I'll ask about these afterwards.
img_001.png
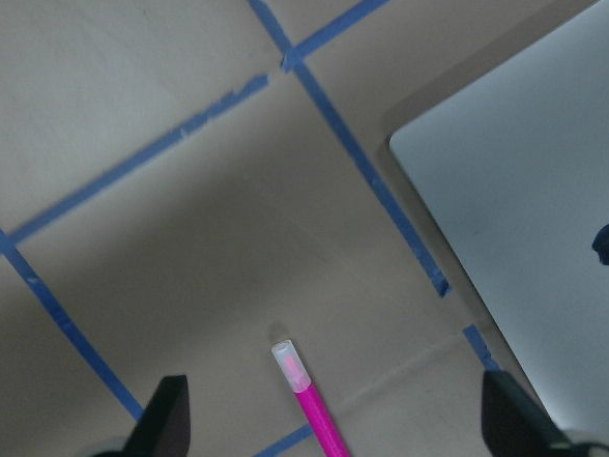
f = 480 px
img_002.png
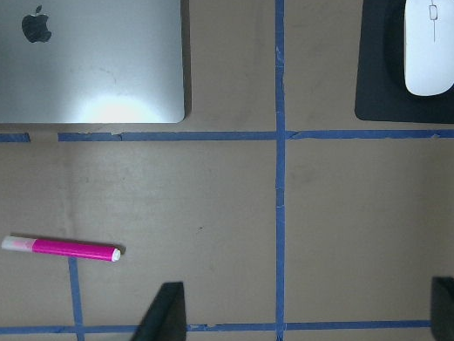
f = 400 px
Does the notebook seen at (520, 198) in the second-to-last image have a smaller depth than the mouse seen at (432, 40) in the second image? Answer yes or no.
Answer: Yes
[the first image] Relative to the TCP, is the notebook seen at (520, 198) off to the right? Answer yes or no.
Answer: Yes
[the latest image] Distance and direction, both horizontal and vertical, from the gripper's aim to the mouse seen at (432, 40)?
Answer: 15.0 cm to the right / 13.9 cm up
